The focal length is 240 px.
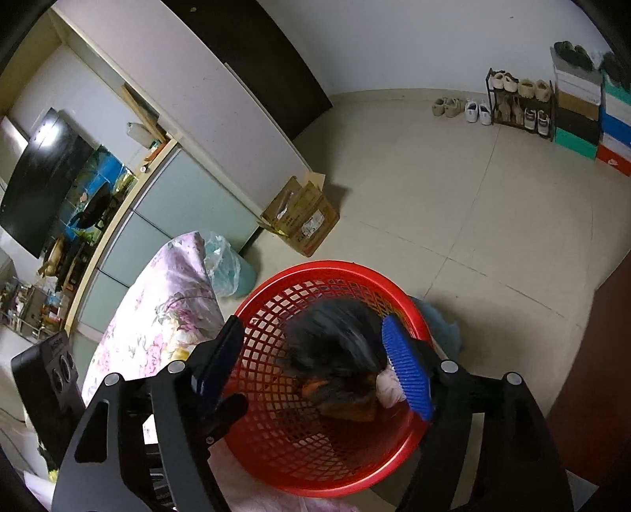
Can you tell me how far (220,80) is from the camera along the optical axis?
2.290 feet

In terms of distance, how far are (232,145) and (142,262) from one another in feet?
2.43

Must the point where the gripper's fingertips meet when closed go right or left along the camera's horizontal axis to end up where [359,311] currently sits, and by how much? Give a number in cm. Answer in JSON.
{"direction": "right", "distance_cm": 4.5}

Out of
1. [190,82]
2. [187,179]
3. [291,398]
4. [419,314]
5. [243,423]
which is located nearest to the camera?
[419,314]

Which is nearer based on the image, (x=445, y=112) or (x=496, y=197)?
(x=496, y=197)

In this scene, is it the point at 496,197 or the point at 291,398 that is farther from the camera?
the point at 496,197

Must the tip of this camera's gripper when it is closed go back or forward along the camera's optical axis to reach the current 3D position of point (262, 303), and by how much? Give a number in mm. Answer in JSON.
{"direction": "forward", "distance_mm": 110}

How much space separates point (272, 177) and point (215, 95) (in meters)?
0.46

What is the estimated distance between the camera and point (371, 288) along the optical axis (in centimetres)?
19.0

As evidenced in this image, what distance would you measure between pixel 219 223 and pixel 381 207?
2.754 feet

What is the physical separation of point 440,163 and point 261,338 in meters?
1.17

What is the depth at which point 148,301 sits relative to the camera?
348mm

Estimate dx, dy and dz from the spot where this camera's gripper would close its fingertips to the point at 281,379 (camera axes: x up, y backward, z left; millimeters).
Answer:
(-106, -131, 38)

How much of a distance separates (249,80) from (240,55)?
246mm

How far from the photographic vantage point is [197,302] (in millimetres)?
329

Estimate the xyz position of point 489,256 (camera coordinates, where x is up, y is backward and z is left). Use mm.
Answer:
(7, -715, -640)

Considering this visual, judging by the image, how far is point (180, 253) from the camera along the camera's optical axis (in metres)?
0.42

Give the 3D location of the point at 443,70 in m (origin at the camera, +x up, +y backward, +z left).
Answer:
(1.214, -1.037, -0.843)

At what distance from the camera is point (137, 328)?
1.078ft

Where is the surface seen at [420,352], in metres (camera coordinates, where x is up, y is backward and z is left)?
(-0.037, -0.083, -0.042)

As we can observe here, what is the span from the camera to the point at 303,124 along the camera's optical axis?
1.94 meters

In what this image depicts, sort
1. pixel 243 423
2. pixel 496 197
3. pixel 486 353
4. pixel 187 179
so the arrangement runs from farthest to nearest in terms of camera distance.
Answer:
pixel 187 179 → pixel 496 197 → pixel 486 353 → pixel 243 423

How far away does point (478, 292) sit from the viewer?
68.3 cm

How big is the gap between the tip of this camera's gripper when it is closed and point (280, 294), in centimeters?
11.7

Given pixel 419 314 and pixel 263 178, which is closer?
pixel 419 314

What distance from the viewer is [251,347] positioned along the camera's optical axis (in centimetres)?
24.2

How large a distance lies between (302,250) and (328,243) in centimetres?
12.7
